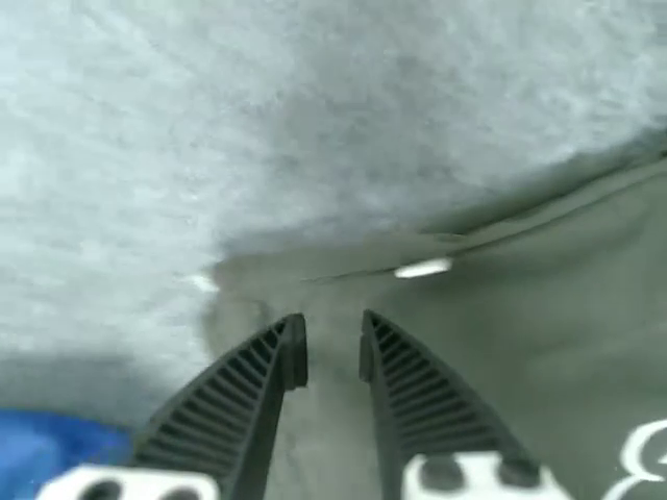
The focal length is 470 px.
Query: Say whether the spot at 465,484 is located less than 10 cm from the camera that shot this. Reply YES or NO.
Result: YES
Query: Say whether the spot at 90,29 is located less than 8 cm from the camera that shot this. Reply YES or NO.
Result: NO
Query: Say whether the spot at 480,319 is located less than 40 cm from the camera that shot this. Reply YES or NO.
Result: YES
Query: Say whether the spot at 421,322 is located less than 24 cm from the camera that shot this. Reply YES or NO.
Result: YES
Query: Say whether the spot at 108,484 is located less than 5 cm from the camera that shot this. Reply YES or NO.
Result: NO
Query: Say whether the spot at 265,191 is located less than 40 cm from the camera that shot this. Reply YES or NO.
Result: YES
